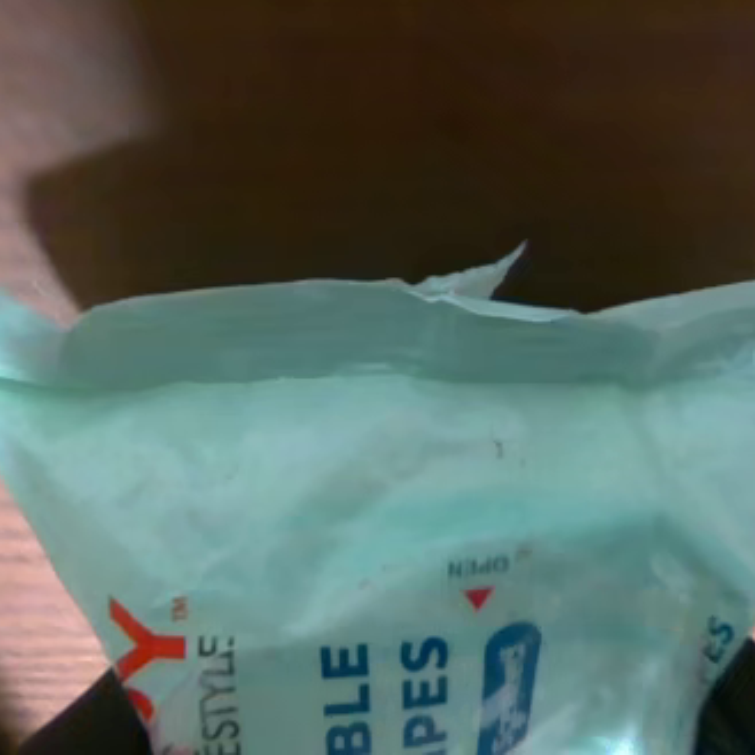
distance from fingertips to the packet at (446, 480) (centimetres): 3.9
